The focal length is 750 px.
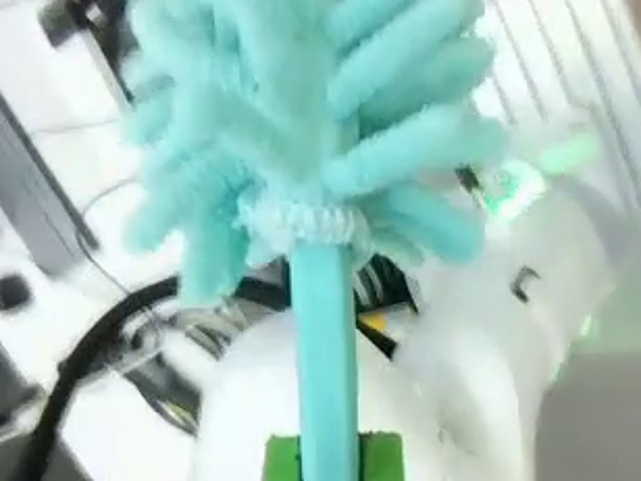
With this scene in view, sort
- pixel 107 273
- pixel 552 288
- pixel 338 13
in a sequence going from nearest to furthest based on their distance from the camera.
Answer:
pixel 338 13 < pixel 552 288 < pixel 107 273

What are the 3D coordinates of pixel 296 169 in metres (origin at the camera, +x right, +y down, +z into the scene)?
(-0.004, -0.011, 0.114)

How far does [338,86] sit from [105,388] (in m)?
1.045

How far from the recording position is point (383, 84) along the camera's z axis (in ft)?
0.373

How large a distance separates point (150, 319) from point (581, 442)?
3.812 feet

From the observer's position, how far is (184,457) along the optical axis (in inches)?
41.50

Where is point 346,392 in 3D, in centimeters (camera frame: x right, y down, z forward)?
(0.4, 2.5, 12.0)

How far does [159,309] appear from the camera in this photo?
0.899 meters

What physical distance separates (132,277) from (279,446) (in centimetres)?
77.9

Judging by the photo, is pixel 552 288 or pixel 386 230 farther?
pixel 552 288

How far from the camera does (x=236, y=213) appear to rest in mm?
123

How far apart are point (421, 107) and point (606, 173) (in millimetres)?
552

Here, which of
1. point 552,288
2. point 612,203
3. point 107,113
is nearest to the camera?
point 552,288

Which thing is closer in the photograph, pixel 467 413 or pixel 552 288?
pixel 467 413

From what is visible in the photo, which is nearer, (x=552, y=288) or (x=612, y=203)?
(x=552, y=288)

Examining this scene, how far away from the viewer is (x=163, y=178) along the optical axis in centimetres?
12.2

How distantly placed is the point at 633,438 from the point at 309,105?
1.684 m

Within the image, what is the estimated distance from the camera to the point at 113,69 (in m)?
0.758

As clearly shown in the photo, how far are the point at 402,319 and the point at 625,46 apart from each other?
0.364 meters

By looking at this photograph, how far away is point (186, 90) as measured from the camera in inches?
4.60

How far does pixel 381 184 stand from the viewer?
11.5 centimetres

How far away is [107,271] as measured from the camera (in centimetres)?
89.5

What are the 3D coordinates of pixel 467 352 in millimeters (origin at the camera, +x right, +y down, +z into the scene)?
(97, 74, 486)
